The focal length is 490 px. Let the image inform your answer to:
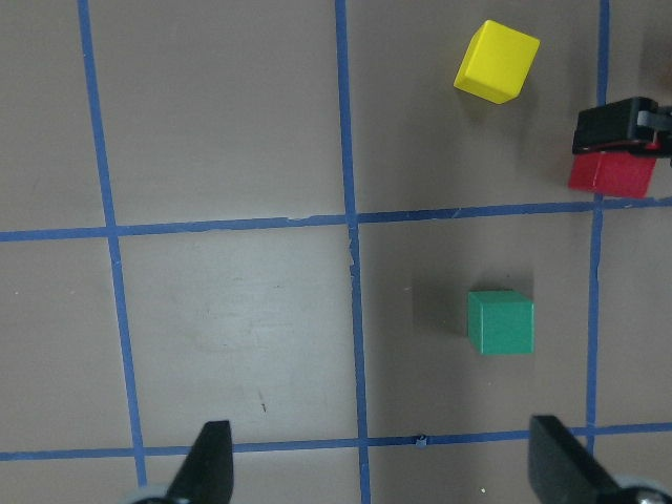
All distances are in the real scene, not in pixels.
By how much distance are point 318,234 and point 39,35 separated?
32.2 cm

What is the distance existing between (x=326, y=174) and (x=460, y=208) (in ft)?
0.45

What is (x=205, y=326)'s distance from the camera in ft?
1.69

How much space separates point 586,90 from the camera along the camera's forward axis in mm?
465

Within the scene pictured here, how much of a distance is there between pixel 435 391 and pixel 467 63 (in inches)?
12.91

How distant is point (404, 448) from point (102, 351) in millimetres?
342

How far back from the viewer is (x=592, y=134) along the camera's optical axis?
15.97 inches

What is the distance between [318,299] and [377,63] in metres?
0.24

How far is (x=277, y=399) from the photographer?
529 mm

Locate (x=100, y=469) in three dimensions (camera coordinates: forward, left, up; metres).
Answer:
(0.547, 0.273, -0.244)

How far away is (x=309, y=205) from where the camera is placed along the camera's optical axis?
489mm

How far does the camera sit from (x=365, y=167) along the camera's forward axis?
1.581ft

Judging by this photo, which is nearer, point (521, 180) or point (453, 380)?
point (521, 180)

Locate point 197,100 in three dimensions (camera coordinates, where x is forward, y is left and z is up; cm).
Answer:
(47.0, 14.0, 14.4)

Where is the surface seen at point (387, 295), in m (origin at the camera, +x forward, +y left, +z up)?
(0.506, -0.045, -0.046)

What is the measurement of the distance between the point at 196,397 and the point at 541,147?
43.8 cm

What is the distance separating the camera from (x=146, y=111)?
472mm

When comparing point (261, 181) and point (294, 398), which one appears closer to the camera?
point (261, 181)

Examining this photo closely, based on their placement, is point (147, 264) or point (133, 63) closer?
point (133, 63)

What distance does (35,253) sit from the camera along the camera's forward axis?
0.50m

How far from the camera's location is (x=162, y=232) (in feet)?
1.63
